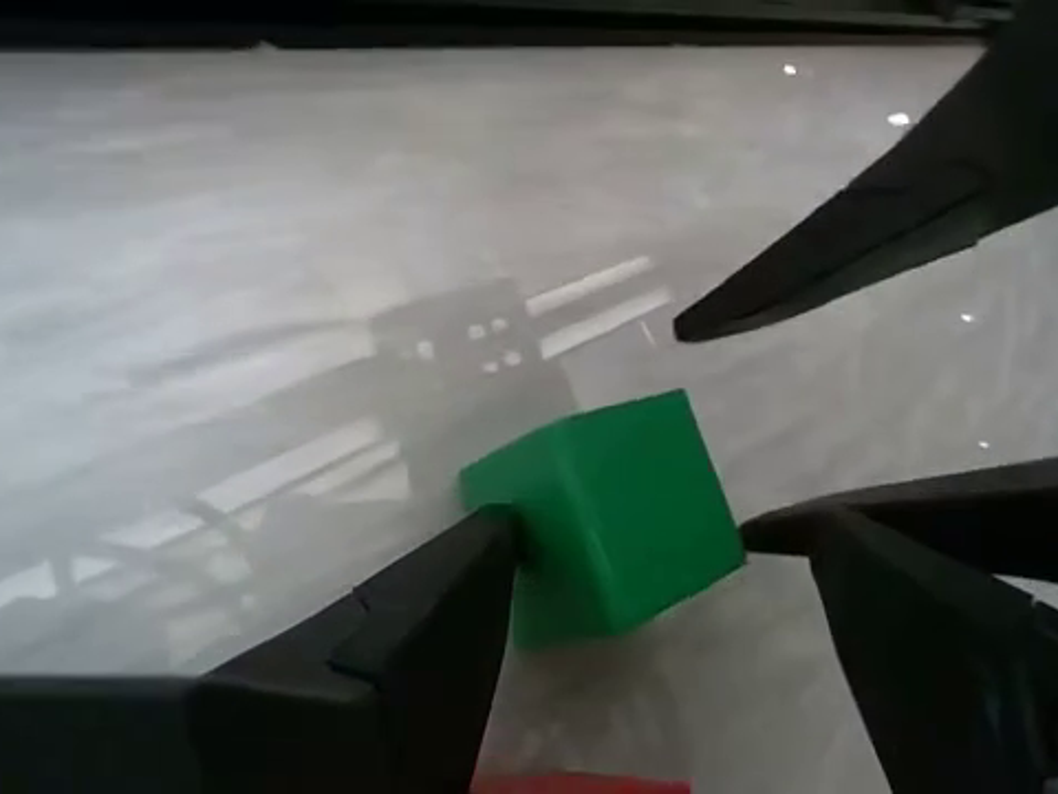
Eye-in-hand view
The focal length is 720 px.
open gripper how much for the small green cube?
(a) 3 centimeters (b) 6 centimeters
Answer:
a
